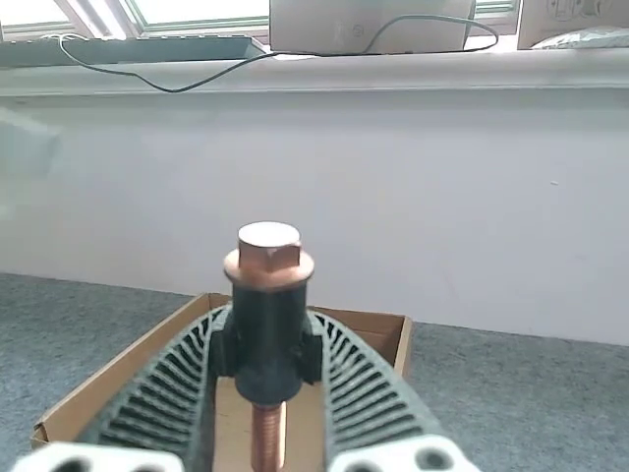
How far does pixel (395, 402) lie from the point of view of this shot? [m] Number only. 0.088
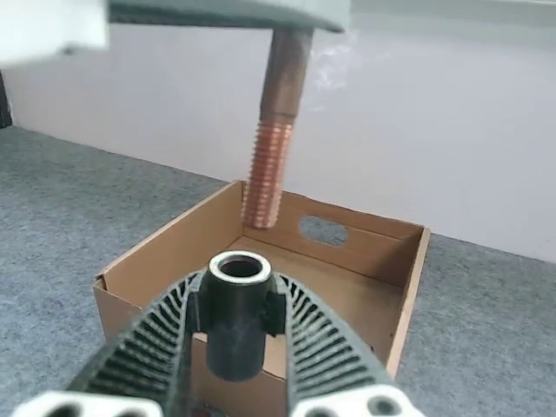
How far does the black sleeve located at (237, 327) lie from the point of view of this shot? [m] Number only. 0.109
